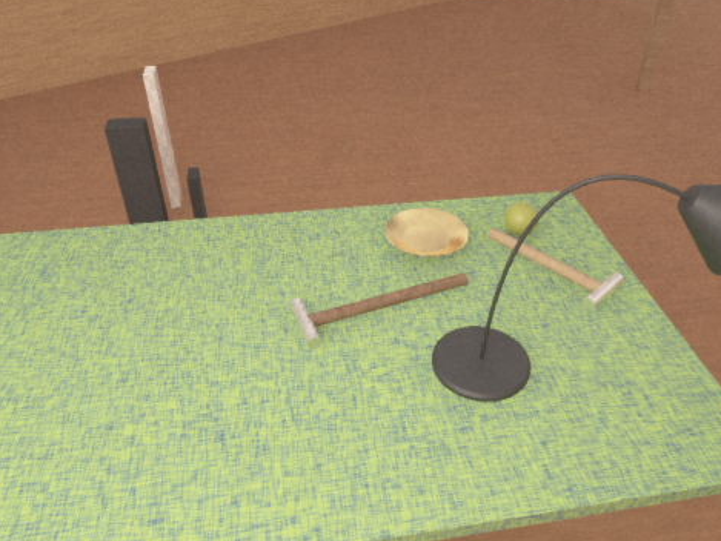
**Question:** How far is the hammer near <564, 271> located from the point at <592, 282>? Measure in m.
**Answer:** Roughly 0.06 metres in a straight line.

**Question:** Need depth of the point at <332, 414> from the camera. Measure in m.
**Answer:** The point at <332, 414> sits about 1.00 metres away.

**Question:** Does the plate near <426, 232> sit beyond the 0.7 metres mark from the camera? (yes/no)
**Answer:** yes

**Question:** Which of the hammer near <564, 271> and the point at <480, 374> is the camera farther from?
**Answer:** I think the hammer near <564, 271>.

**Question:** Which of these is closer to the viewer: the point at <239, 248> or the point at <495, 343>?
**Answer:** I'd say the point at <495, 343>.

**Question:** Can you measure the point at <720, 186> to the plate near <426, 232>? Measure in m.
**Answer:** I get 0.67 metres.

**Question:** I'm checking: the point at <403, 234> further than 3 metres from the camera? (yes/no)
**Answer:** no

